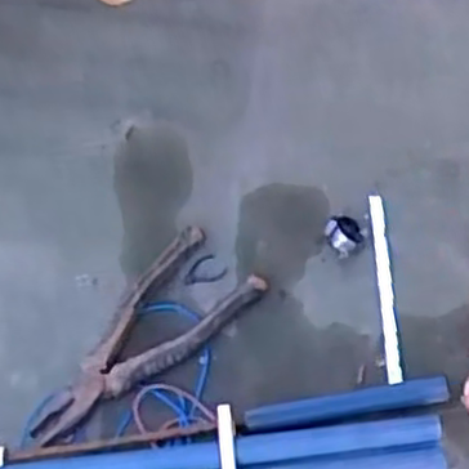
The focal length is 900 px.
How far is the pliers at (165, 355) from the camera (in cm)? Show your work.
Opposite edges: (33, 444), (266, 282)
True size parallel to the image plane: about 18.0 cm
Size in the image = sqrt((266 - 33)^2 + (444 - 282)^2) = 284 px
Distance from the camera = focal length * true size / size in the image = 900 * 18.0 / 284 = 57.0 cm
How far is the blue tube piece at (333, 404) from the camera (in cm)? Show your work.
Opposite edges: (242, 422), (449, 388)
True size parallel to the image plane: about 13.0 cm
Size in the image = sqrt((449 - 242)^2 + (422 - 388)^2) = 210 px
Distance from the camera = focal length * true size / size in the image = 900 * 13.0 / 210 = 55.7 cm
